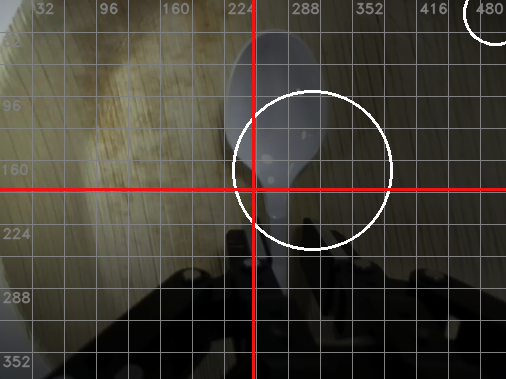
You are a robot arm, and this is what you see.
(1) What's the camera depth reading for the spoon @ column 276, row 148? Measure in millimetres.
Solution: ~173mm
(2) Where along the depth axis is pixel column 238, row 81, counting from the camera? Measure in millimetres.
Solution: ~164mm
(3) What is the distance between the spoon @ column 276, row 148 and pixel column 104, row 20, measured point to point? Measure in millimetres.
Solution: ~83mm
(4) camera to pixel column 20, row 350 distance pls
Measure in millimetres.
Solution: ~213mm
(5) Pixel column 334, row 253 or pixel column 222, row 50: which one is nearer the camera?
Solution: pixel column 334, row 253
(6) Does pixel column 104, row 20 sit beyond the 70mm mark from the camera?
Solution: yes
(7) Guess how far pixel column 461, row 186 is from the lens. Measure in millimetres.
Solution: ~170mm
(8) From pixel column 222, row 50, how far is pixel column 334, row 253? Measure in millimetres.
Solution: ~88mm
